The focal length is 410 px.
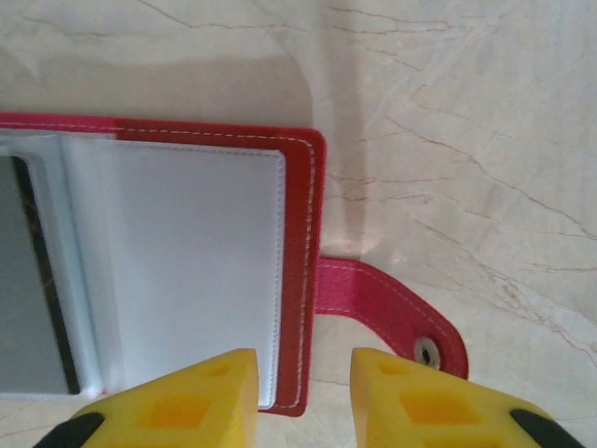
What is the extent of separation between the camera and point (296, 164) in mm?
112

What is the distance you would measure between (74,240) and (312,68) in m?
0.085

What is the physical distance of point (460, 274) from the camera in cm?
13.2

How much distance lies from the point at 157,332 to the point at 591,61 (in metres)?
0.150

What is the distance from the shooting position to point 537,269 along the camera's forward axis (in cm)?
13.0

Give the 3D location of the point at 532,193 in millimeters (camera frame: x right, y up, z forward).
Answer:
(70, 9, 120)

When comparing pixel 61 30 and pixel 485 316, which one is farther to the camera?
pixel 485 316

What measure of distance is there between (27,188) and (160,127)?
0.138ft

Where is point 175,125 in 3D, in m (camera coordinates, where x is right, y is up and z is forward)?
(-0.034, 0.028, 0.112)

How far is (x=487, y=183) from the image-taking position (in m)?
0.119

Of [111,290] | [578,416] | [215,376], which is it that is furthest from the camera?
[578,416]

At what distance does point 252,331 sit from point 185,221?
0.139 feet

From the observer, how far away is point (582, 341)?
142 mm

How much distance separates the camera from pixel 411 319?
11.9 centimetres

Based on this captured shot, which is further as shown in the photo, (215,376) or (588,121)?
(588,121)

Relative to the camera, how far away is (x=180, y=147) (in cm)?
11.1

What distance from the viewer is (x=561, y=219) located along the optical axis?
12.3 cm
